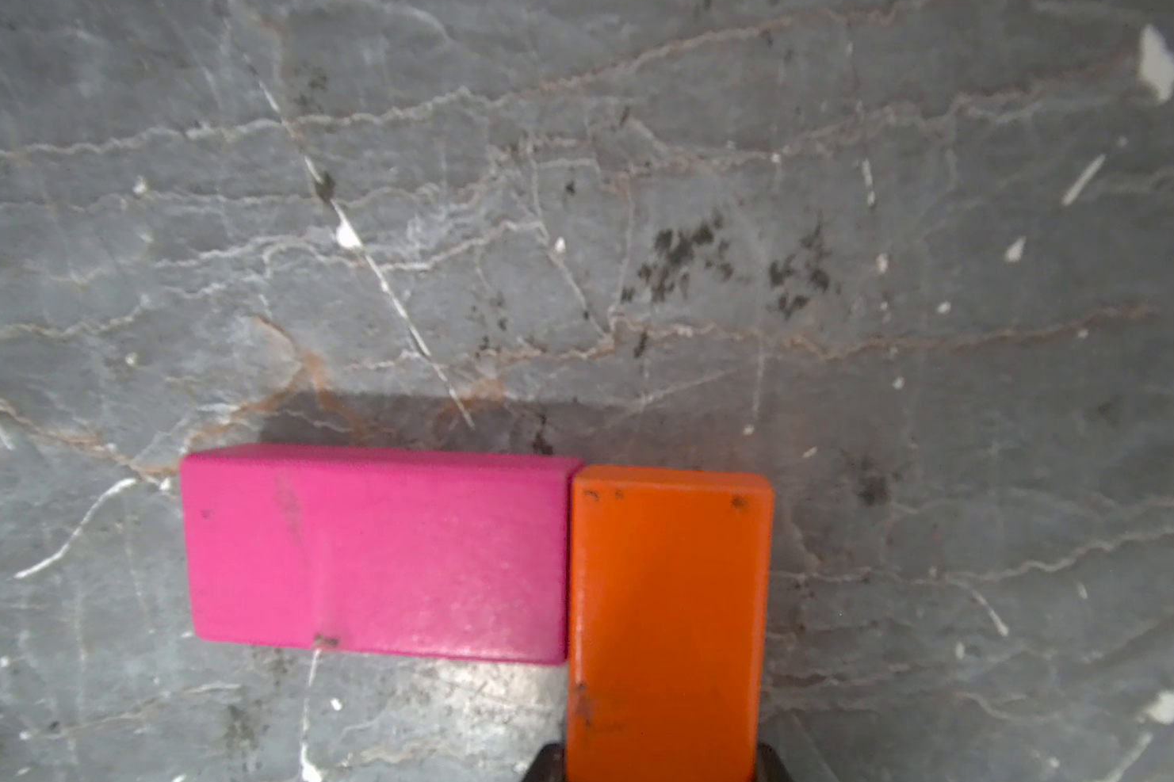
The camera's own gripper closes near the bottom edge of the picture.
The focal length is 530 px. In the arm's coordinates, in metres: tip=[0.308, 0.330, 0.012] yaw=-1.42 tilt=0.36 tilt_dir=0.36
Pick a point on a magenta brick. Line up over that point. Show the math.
Magenta brick: at (350, 548)
Going straight down, the gripper lands at: (666, 769)
Error right in the picture ≈ -0.046 m
Error up in the picture ≈ 0.040 m
Picture right, in the arm's axes = (cos(yaw), sin(yaw)) = (cos(-1.42), sin(-1.42)) = (0.150, -0.989)
Picture up, in the arm's axes = (-sin(yaw), cos(yaw)) = (0.989, 0.150)
Move = error right × picture right + error up × picture up = -0.046 × (0.150, -0.989) + 0.040 × (0.989, 0.150) = (0.033, 0.051) m
Target = tip + move = (0.308, 0.330) + (0.033, 0.051) = (0.341, 0.381) m
Length of the move = √(0.033² + 0.051²) = 0.061 m
Lined up already (within 0.02 m)? 0.061 ≥ 0.02, so no
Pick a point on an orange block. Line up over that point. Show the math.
Orange block: at (667, 532)
Going straight down, the gripper lands at: (666, 769)
Error right in the picture ≈ 0.002 m
Error up in the picture ≈ 0.044 m
Picture right, in the arm's axes = (cos(yaw), sin(yaw)) = (cos(-1.42), sin(-1.42)) = (0.150, -0.989)
Picture up, in the arm's axes = (-sin(yaw), cos(yaw)) = (0.989, 0.150)
Move = error right × picture right + error up × picture up = 0.002 × (0.150, -0.989) + 0.044 × (0.989, 0.150) = (0.044, 0.005) m
Target = tip + move = (0.308, 0.330) + (0.044, 0.005) = (0.352, 0.335) m
Length of the move = √(0.044² + 0.005²) = 0.044 m
Lined up already (within 0.02 m)? 0.044 ≥ 0.02, so no
